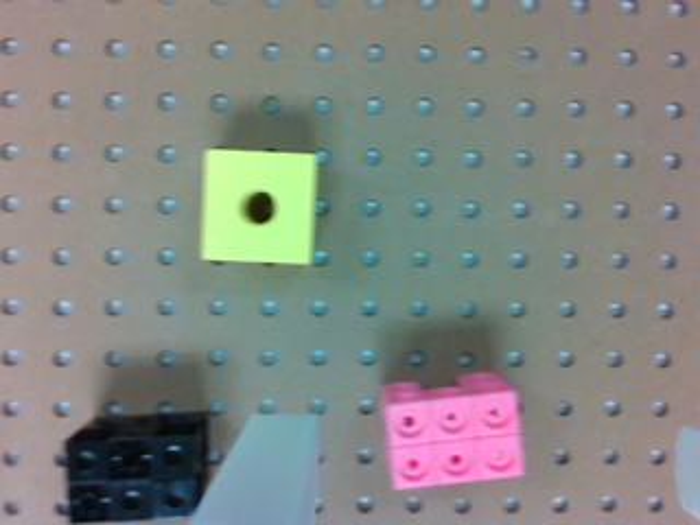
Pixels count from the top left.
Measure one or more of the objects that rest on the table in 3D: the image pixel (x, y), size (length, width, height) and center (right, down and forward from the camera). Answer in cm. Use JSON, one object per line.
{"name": "pink toy brick", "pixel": [405, 407], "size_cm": [2.1, 2.0, 4.0], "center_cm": [2.5, 7.1, 32.4]}
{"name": "pink toy brick", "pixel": [451, 410], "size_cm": [2.0, 2.0, 4.0], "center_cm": [4.6, 6.9, 32.5]}
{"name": "pink toy brick", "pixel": [495, 399], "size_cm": [2.3, 2.0, 4.0], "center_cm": [6.6, 6.6, 32.5]}
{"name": "yellow cube block", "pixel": [259, 206], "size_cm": [5.1, 5.0, 3.1], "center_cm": [-4.2, -2.6, 32.1]}

